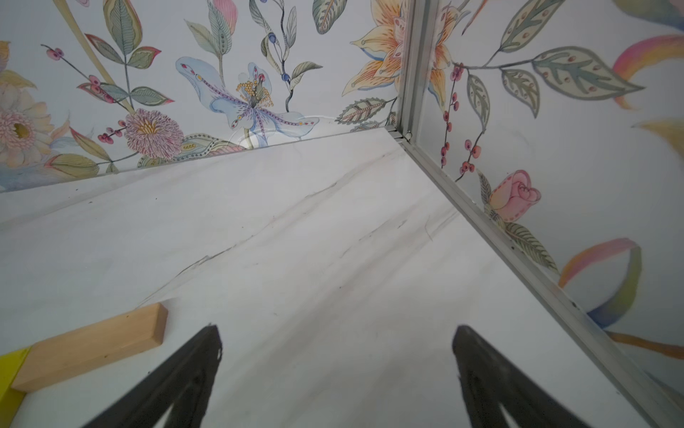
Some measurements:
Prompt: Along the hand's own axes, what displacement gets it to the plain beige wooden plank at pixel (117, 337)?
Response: left 167 mm / down 78 mm / forward 57 mm

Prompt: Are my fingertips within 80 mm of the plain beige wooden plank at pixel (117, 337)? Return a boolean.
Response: false

